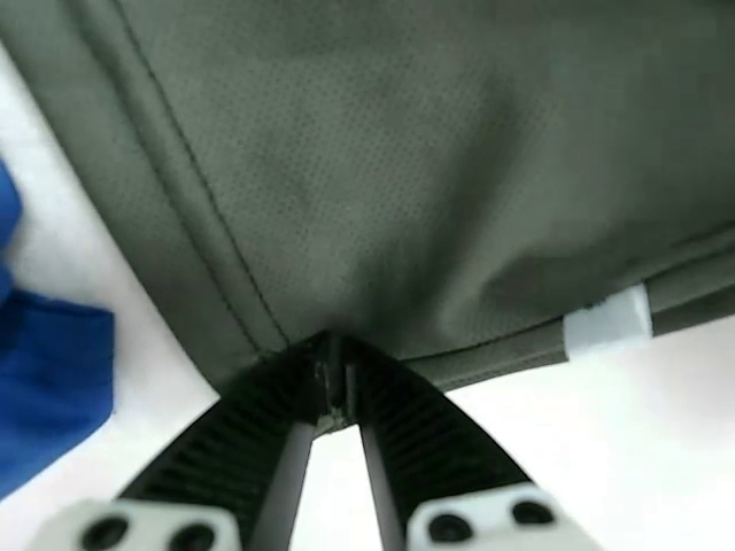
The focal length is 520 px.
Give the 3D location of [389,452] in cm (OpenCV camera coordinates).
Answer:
(0.4, 3.2, 9.4)

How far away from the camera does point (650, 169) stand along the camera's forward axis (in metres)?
0.12

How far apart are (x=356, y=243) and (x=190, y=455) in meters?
0.06

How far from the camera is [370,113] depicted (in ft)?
0.38

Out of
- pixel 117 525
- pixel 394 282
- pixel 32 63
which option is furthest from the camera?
pixel 394 282

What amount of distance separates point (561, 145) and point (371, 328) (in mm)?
69

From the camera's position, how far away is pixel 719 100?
0.385ft

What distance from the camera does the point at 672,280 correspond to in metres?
0.14

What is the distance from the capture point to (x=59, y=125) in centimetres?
11.6

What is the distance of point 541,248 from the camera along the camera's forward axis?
0.14 m

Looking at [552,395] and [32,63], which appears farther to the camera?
[552,395]

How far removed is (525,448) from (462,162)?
0.10 metres

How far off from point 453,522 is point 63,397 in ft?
0.35

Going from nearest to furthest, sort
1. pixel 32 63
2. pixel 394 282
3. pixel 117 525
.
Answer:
pixel 117 525 < pixel 32 63 < pixel 394 282

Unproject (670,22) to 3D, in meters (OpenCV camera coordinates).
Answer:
(0.064, -0.054, 0.110)

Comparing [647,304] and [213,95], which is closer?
[213,95]

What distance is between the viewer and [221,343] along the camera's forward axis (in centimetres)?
14.7

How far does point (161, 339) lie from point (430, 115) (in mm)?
97

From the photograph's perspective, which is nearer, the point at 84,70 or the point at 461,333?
the point at 84,70

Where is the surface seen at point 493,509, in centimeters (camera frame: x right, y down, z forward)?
(1.8, 3.4, 7.6)

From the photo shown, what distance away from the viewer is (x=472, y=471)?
3.45 inches

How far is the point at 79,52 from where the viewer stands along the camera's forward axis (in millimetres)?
108

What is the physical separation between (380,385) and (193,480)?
4.3 cm
